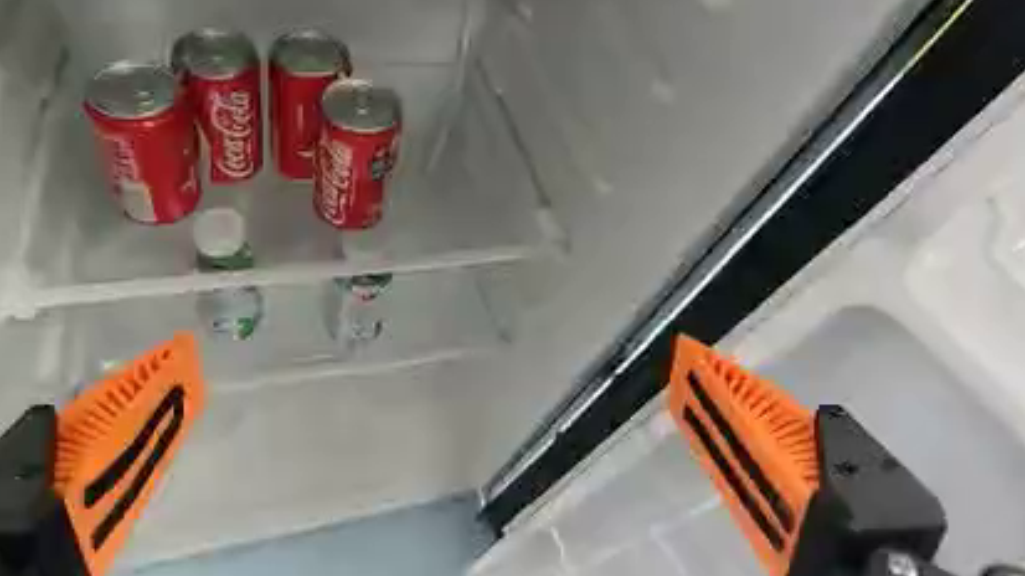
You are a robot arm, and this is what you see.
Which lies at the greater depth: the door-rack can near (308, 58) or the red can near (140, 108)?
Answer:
door-rack can
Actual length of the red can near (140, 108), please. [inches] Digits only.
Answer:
4.2
